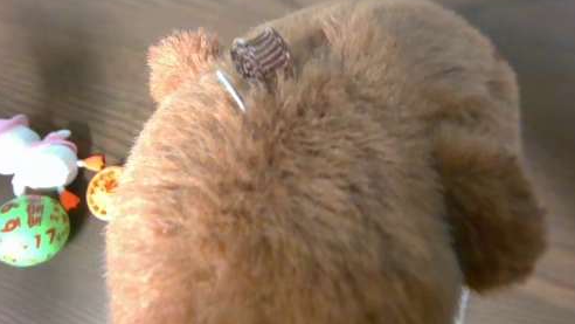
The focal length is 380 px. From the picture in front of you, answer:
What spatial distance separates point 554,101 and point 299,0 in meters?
0.259

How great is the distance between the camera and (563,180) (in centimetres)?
31.6

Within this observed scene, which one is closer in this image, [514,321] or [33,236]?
[514,321]

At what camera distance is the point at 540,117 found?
0.328m

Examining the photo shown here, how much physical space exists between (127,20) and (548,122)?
443mm

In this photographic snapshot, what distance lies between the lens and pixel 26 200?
1.164ft

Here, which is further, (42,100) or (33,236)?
(42,100)

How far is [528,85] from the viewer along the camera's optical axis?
13.17 inches

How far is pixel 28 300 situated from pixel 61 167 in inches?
5.53

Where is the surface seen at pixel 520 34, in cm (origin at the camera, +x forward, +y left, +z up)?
(34.4, -21.8, 11.9)

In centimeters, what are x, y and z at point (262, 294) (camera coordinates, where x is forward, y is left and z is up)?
(6.4, 0.4, -2.2)

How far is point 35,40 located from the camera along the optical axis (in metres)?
0.448

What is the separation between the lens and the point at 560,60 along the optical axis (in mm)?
334

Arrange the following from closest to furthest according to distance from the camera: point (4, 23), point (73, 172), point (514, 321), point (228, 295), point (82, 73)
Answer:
point (228, 295) → point (514, 321) → point (73, 172) → point (82, 73) → point (4, 23)

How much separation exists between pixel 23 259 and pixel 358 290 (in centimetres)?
38.3

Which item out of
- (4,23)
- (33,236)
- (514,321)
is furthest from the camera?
(4,23)

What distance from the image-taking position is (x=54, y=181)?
365mm

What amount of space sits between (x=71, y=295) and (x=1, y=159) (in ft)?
0.490

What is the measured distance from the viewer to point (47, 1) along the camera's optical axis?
1.495ft

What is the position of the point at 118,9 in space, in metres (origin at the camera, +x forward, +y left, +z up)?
(0.433, 0.197, 0.178)

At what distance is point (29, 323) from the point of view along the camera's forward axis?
0.382 m

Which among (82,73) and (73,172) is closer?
(73,172)

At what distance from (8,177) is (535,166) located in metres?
0.530
